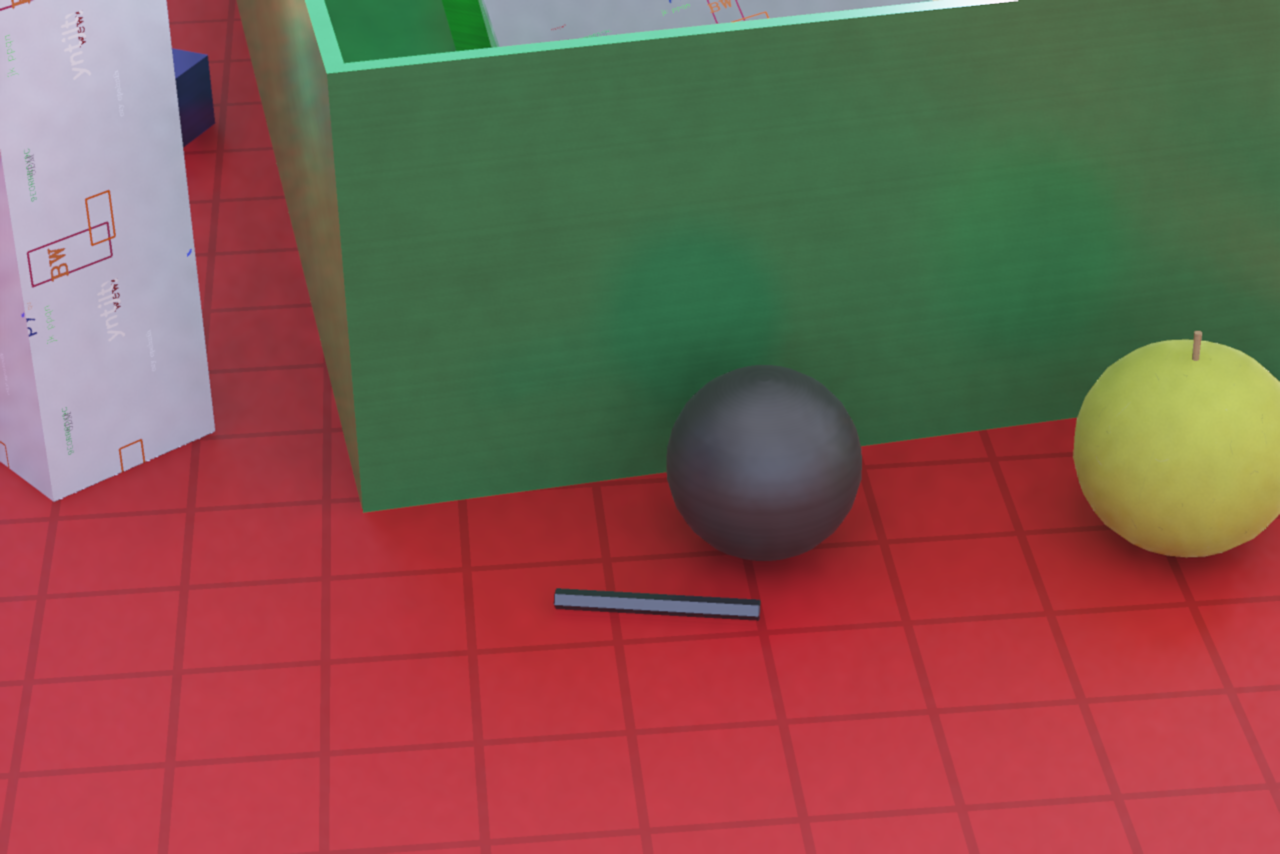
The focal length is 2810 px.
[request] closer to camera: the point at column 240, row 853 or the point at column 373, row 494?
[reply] the point at column 240, row 853
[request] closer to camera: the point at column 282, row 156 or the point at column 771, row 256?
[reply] the point at column 771, row 256
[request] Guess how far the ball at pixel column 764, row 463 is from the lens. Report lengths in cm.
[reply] approx. 92.4 cm
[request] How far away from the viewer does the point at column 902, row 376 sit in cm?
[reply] approx. 101.6 cm
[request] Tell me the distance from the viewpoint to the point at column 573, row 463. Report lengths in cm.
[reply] approx. 100.5 cm
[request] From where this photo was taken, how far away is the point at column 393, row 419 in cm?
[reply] approx. 97.9 cm
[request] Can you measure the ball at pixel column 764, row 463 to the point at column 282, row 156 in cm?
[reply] approx. 34.9 cm
